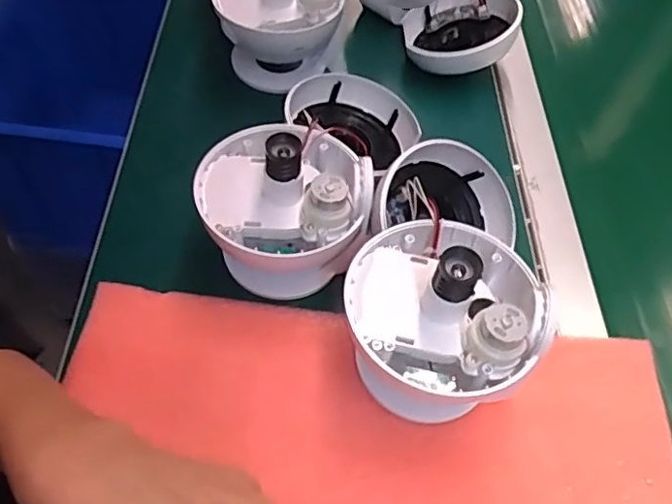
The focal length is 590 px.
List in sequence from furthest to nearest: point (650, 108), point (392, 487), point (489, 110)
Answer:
point (650, 108) > point (489, 110) > point (392, 487)

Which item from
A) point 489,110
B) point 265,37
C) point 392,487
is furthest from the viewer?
point 489,110

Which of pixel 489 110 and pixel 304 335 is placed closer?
pixel 304 335

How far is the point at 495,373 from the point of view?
1.079 feet

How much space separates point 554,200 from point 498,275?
0.171m

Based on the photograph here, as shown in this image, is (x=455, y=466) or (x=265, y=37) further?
(x=265, y=37)

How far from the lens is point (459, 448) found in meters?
0.374

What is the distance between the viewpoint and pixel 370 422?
0.375 meters

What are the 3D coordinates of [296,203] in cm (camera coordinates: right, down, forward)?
(-2.8, -3.4, 40.5)

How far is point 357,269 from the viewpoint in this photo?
0.362 m

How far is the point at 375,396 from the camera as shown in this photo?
0.383 meters

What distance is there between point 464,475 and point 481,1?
1.526 ft

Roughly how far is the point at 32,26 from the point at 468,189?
88.2cm

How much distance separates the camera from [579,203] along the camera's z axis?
4.693ft

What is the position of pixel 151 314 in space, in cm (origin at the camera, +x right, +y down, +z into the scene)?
(-12.9, 4.4, 40.8)

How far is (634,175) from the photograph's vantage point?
4.582 ft

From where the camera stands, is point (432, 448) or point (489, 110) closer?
point (432, 448)

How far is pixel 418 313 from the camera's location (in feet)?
1.158

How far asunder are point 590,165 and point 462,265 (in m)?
1.227

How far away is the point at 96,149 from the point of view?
0.743 meters

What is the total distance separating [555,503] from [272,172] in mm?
271

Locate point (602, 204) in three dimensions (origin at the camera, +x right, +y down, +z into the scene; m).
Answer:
(0.634, -0.112, 1.404)

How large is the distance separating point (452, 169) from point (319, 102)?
14.5 centimetres
